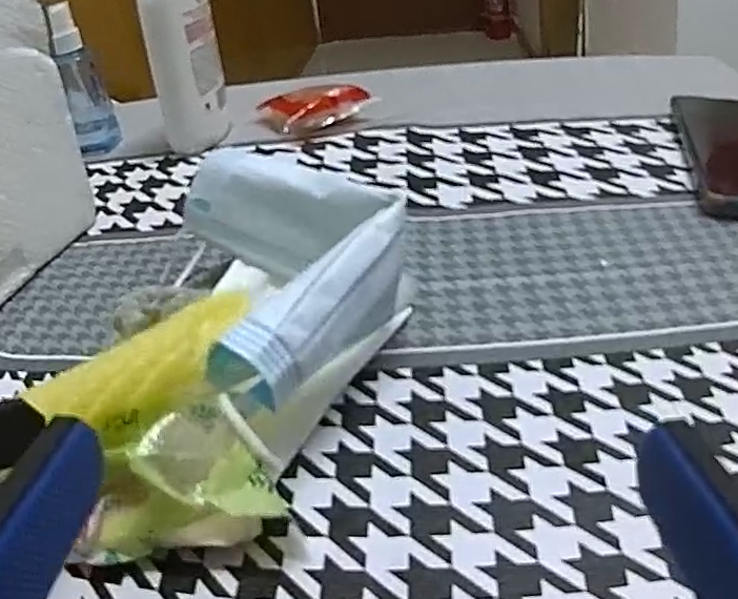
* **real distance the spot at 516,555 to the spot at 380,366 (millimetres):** 97
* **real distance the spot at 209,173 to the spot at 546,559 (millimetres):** 188
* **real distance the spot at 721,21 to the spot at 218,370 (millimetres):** 1400
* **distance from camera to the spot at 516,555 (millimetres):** 172
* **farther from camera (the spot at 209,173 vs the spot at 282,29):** spot at 282,29
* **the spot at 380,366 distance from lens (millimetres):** 246
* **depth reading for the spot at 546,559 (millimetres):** 169
